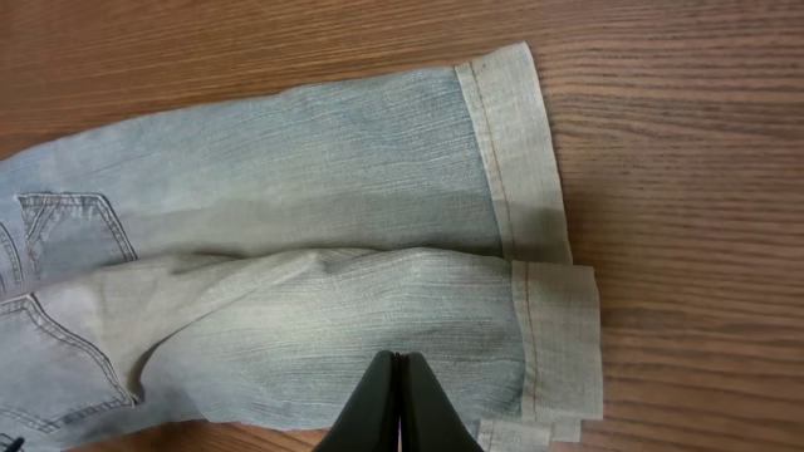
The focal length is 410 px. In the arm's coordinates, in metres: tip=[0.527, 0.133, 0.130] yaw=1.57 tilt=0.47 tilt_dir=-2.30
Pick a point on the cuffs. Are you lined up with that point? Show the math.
Cuffs: pixel (534, 239)
Going straight down, the gripper lands at: (483, 265)
Gap right in the image ~ 0.024 m
Gap up in the image ~ 0.013 m
Image right, in the arm's axes = (cos(yaw), sin(yaw)) = (cos(1.57), sin(1.57)) = (0.001, 1.000)
Image up, in the arm's axes = (-sin(yaw), cos(yaw)) = (-1.000, 0.001)
Move = gap right * image right + gap up * image up = 0.024 * (0.001, 1.000) + 0.013 * (-1.000, 0.001) = (-0.013, 0.024) m
Goal = tip + move = (0.527, 0.133) + (-0.013, 0.024) = (0.514, 0.157) m
Length of the move = sqrt((-0.013)**2 + 0.024**2) = 0.027 m
Lined up (within 0.02 m)? 0.027 >= 0.02, so no
